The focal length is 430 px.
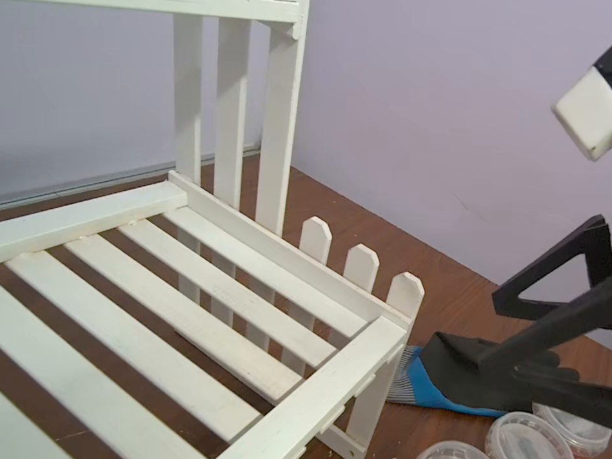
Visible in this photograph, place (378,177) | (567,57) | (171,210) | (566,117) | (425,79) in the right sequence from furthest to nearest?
(378,177) → (425,79) → (567,57) → (171,210) → (566,117)

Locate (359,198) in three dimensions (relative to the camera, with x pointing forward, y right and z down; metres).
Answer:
(0.762, 0.096, -0.047)

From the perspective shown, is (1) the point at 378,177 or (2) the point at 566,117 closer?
(2) the point at 566,117

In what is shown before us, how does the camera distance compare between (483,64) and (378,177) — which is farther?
(378,177)

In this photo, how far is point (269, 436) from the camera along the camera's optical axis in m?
0.19

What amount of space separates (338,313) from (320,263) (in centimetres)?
3.3

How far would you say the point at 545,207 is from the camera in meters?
0.56

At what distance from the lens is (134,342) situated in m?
0.24

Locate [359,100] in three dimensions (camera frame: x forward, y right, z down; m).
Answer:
(0.715, 0.090, -0.184)

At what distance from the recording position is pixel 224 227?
333mm

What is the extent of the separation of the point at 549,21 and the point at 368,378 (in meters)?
0.50

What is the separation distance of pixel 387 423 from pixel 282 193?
0.21m

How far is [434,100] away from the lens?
63.5cm

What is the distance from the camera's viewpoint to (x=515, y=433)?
11.73 inches

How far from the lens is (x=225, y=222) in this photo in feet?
1.09

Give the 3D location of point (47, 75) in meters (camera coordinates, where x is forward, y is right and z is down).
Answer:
(0.592, -0.271, -0.151)

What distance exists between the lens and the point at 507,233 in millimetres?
606

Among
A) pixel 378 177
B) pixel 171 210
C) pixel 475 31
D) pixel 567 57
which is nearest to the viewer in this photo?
pixel 171 210

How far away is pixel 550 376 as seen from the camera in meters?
0.17

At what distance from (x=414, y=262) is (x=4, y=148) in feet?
1.61

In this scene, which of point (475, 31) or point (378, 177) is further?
point (378, 177)

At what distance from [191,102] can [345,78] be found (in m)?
0.43

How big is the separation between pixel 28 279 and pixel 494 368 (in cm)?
24.6
